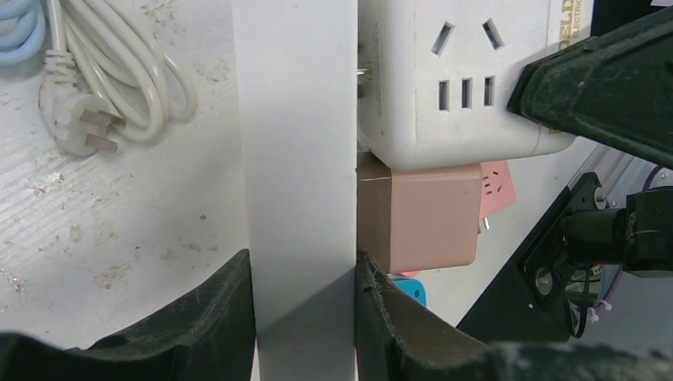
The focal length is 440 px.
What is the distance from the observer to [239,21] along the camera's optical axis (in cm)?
10.4

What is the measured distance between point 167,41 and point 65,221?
0.435 feet

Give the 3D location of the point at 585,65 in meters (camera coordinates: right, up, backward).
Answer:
(0.062, 0.031, -0.111)

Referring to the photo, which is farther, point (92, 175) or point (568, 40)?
point (92, 175)

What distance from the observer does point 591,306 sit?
0.54 meters

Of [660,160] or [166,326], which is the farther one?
[660,160]

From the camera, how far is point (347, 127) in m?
0.11

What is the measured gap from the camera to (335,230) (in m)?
0.12

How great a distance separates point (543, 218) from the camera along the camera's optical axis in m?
0.51

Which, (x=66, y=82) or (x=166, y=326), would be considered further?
(x=66, y=82)

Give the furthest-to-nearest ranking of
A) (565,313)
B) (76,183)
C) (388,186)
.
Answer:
(565,313) → (76,183) → (388,186)

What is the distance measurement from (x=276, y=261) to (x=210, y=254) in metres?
0.18

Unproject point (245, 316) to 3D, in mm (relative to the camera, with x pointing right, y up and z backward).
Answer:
(-25, -34, -116)

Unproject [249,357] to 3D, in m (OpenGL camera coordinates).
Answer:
(-0.025, -0.048, -0.124)

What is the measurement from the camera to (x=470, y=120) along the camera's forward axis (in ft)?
0.40

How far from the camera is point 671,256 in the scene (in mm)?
403

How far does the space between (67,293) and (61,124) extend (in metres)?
0.10

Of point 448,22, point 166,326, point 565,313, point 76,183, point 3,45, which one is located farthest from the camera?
point 565,313

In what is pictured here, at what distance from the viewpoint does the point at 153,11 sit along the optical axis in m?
0.29

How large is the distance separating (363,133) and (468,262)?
0.06 meters

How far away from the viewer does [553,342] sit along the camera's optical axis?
49.4cm

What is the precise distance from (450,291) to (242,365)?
331mm

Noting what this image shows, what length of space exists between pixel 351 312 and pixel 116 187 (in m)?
0.20
